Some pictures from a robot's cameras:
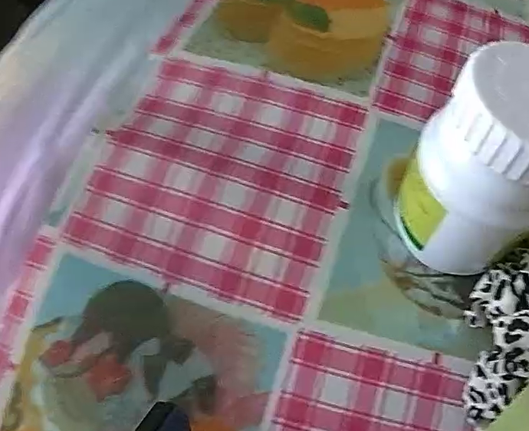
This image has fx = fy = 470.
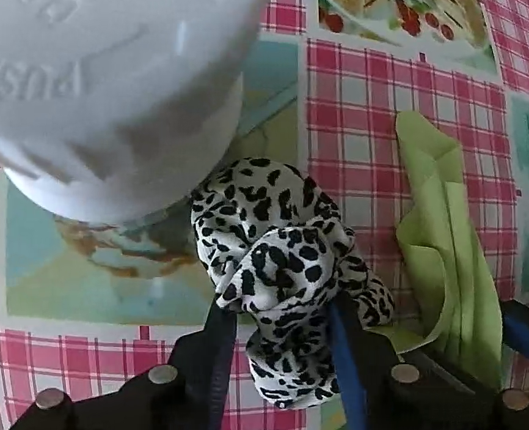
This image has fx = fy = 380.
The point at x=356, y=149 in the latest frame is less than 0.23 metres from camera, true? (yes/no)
yes
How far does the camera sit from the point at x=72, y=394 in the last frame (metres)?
0.098 metres
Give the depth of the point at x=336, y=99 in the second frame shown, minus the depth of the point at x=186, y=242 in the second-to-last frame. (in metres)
-0.087 metres
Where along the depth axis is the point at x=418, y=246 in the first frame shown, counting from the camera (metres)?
0.194 metres
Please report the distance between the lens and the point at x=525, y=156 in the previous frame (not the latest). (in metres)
0.122 metres
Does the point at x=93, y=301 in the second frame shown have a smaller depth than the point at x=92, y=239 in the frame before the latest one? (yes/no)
yes
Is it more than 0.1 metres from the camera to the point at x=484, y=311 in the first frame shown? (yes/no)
yes
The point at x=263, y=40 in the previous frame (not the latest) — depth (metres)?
0.272 metres
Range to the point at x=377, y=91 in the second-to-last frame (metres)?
0.252 metres
